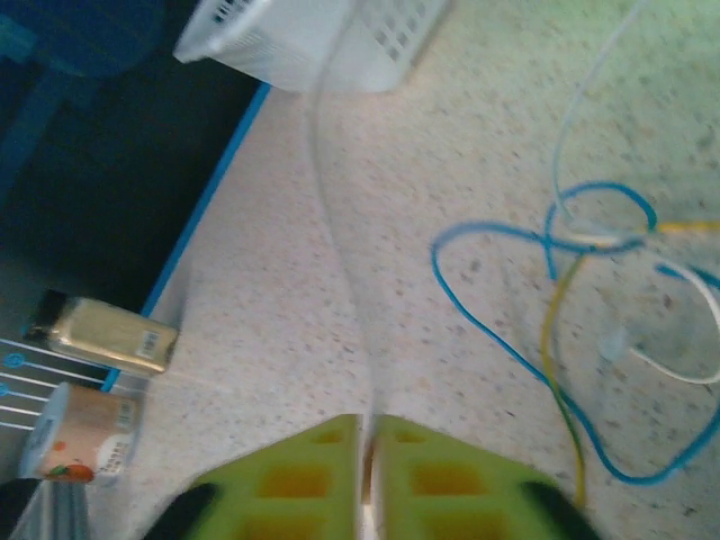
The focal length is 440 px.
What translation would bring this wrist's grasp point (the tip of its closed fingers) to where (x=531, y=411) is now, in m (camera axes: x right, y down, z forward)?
(0.053, 0.009, 0.048)

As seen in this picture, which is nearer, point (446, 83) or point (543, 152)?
point (543, 152)

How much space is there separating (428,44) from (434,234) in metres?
0.152

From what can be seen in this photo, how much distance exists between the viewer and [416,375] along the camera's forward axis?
0.181m

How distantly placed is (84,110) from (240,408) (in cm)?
41.1

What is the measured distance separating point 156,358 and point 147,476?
9.6 centimetres

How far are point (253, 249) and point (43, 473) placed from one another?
0.757 ft

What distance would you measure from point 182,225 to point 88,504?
32.2 cm

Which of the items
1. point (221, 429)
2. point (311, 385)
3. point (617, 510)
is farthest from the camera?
point (221, 429)

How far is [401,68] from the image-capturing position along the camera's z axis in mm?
275

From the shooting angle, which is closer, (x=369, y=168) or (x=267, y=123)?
(x=369, y=168)

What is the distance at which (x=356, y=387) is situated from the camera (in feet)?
0.668

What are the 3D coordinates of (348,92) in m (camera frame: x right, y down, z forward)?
(-0.010, -0.141, 0.342)

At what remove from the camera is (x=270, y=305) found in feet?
0.965

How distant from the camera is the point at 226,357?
30.9cm

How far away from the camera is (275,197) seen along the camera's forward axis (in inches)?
14.41

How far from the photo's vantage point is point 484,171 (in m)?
0.201

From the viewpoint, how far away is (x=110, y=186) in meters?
0.511

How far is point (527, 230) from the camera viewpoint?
0.171 metres

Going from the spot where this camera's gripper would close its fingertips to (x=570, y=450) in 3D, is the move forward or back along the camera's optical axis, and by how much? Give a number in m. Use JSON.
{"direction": "forward", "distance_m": 0.035}

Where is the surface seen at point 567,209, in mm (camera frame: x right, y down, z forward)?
(76, -24, 161)

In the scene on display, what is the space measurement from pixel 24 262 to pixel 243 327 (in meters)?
0.337

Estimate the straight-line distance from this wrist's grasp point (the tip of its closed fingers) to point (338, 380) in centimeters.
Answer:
12.3

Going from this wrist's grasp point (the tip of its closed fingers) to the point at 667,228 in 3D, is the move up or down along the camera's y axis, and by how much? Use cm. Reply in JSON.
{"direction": "up", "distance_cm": 4.9}

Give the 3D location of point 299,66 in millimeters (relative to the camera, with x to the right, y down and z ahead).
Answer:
(-40, -135, 285)

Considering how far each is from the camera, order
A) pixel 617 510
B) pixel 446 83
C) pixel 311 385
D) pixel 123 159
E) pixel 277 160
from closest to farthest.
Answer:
1. pixel 617 510
2. pixel 311 385
3. pixel 446 83
4. pixel 277 160
5. pixel 123 159

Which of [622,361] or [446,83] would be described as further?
[446,83]
